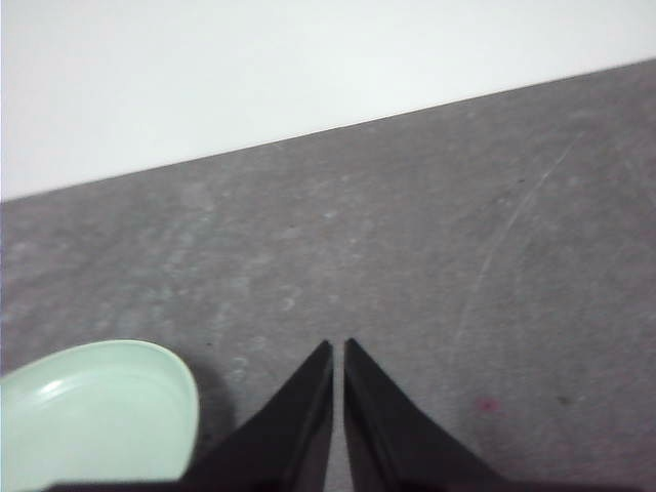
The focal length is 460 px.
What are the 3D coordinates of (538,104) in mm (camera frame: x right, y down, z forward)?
(263, -183, 604)

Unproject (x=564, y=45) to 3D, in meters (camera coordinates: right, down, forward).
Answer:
(0.314, -0.275, 0.640)

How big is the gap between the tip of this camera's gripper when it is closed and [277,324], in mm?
228

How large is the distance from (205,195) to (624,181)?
462 mm

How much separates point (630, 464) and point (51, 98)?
79.6 cm

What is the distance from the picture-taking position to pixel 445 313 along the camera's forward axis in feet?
1.027

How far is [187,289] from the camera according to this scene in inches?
16.26

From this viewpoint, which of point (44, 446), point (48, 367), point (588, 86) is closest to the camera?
point (44, 446)

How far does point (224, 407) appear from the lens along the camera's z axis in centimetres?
28.9

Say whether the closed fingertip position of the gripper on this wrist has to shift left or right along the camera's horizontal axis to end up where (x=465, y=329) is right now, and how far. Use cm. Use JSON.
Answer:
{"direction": "right", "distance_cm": 8.2}

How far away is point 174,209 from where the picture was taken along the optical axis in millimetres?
579

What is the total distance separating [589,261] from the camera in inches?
12.76

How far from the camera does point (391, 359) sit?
11.38 inches

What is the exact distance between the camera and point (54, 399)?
1.040 feet

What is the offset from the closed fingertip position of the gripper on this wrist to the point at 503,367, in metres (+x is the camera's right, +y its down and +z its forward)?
(0.095, 0.041, 0.142)

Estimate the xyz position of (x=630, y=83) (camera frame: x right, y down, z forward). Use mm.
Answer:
(375, -205, 590)

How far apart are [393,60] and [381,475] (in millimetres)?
655

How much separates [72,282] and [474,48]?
1.903 ft

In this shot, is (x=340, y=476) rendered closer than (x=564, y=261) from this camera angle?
Yes

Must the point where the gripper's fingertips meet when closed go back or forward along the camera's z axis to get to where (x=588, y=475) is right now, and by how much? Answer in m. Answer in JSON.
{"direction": "forward", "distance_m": 0.084}

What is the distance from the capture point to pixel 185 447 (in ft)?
0.819

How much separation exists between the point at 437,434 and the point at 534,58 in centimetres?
69.3

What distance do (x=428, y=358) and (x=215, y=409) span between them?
0.136 m

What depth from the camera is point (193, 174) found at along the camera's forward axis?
0.676m

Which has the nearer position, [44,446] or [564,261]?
[44,446]

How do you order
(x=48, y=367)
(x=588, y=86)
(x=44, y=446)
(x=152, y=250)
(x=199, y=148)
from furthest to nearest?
(x=199, y=148)
(x=588, y=86)
(x=152, y=250)
(x=48, y=367)
(x=44, y=446)

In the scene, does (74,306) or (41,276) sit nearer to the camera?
(74,306)
